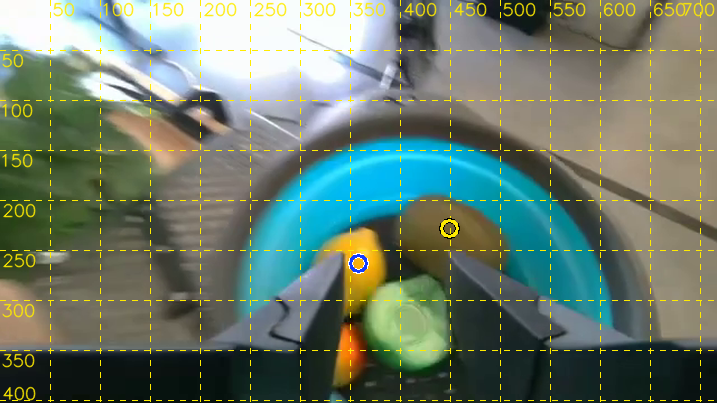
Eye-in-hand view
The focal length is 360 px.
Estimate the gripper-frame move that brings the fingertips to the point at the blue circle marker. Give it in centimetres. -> 1.6 cm left, 5.2 cm down, 8.8 cm forward
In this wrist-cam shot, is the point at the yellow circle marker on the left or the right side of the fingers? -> Right
